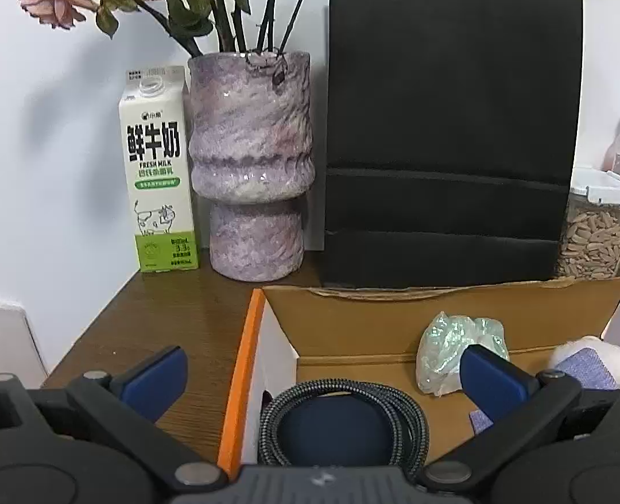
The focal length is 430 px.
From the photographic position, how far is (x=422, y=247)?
428mm

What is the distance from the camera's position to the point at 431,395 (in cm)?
29.7

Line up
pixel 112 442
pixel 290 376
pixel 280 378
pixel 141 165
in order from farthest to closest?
1. pixel 141 165
2. pixel 290 376
3. pixel 280 378
4. pixel 112 442

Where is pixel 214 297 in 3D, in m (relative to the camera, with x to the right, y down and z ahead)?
(-0.100, 0.047, 0.439)

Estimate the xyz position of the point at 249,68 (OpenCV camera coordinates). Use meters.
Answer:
(-0.056, -0.167, 0.362)

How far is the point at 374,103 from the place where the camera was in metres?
0.382

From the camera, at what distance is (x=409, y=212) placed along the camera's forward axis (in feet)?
1.370

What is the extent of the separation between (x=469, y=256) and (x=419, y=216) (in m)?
0.071

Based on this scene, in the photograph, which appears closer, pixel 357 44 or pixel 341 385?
pixel 341 385

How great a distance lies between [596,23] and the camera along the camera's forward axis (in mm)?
398

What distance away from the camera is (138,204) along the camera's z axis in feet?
1.489

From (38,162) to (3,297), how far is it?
0.316 m

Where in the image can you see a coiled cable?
(346,419)

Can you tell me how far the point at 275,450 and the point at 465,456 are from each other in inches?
5.92

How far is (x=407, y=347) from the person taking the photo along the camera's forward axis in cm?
33.0

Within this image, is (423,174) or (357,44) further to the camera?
(423,174)

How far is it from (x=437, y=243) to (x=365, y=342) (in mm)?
152

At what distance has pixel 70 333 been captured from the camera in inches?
27.25
